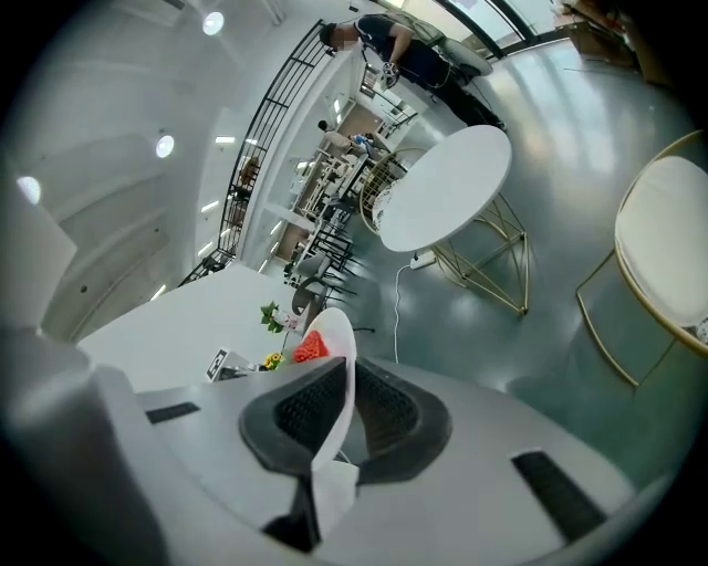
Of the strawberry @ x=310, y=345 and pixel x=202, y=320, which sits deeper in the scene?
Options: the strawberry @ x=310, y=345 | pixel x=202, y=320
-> pixel x=202, y=320
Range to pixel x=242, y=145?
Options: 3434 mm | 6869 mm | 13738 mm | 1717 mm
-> 3434 mm
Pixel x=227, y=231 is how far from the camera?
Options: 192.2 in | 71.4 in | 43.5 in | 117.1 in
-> 192.2 in
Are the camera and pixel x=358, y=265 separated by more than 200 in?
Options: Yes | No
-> No
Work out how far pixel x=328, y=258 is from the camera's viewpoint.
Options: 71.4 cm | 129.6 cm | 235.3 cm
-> 235.3 cm
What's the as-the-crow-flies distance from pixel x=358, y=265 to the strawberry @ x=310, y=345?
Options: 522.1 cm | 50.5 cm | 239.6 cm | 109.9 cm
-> 239.6 cm
